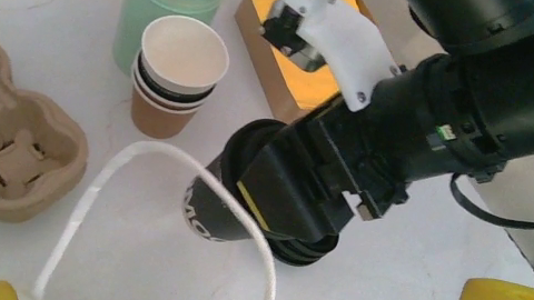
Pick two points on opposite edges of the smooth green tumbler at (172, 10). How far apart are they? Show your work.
True span ≈ 9.6 cm
Edge pixels: (124, 1), (212, 18)
Span in pixels = √((212 - 124)² + (18 - 1)²) = 90 px
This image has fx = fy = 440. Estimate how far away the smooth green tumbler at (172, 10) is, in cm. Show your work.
Distance from the camera = focal length × true span / span in pixels = 440 × 9.6 / 90 = 46.9 cm
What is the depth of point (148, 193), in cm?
48.6
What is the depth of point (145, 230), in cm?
46.6
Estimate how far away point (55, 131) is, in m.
0.406
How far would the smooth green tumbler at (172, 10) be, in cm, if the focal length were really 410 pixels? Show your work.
Distance from the camera = focal length × true span / span in pixels = 410 × 9.6 / 90 = 43.7 cm
